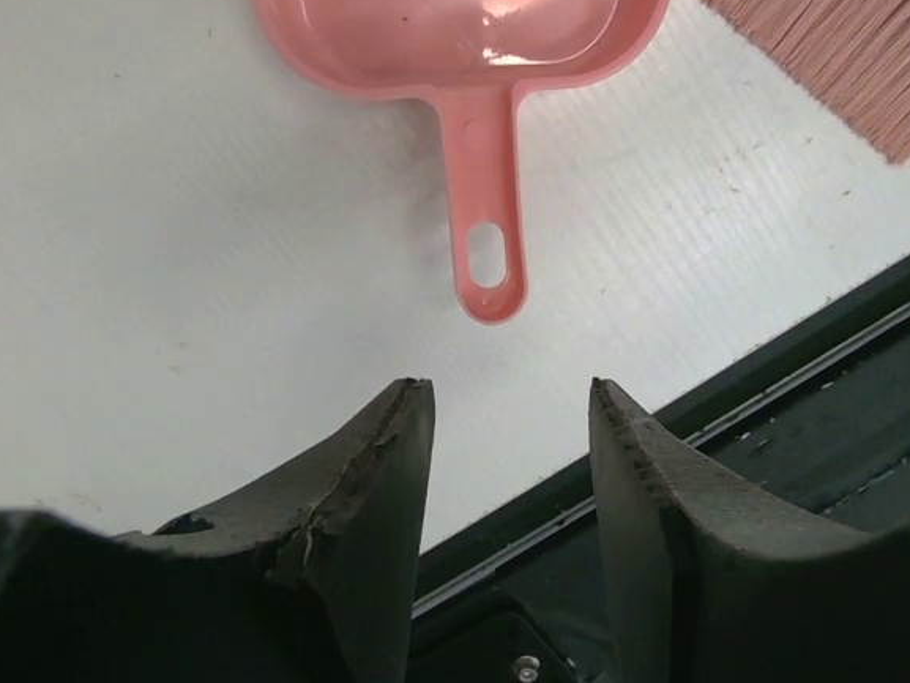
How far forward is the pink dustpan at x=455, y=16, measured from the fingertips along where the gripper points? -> 6 inches
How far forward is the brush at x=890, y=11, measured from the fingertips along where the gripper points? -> 7 inches
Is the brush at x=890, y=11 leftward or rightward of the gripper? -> Right
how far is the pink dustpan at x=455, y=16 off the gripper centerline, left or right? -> Left 1 inch
